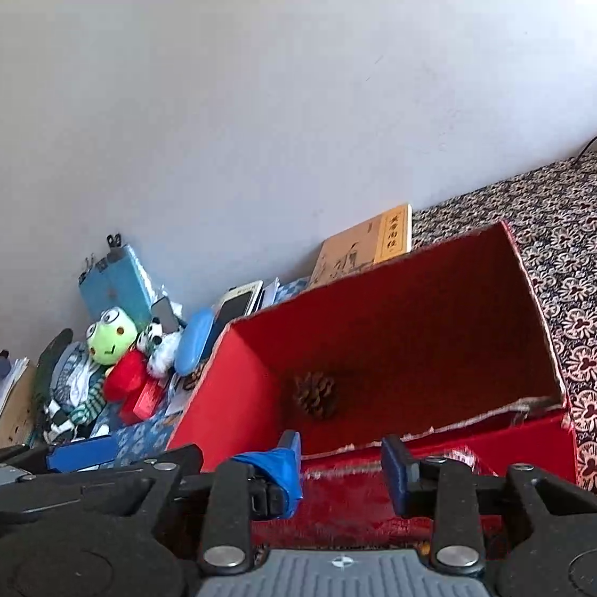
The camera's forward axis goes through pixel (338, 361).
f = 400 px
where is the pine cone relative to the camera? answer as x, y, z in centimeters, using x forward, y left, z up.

40.1, 3.0, -4.9

